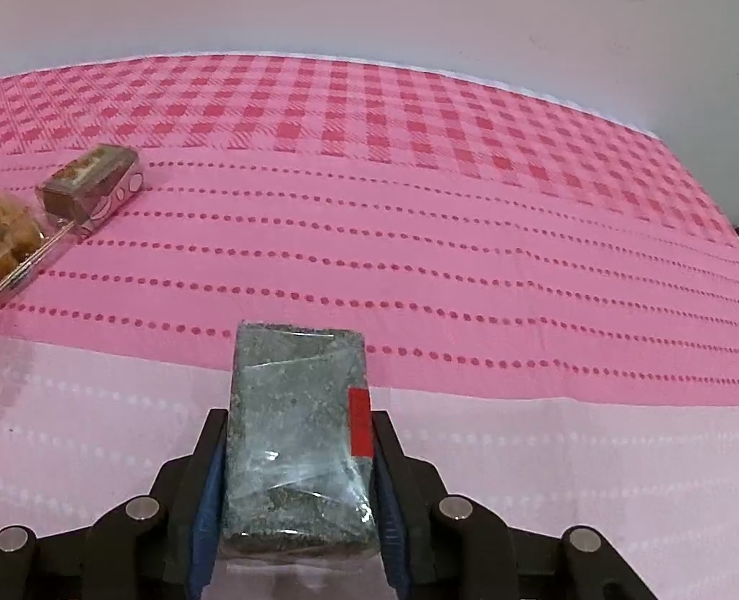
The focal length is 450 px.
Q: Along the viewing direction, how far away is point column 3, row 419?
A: 4.2 inches.
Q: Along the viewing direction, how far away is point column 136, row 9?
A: 11.1 inches.
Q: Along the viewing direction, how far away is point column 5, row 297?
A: 5.3 inches.
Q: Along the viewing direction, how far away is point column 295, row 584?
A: 3.8 inches.
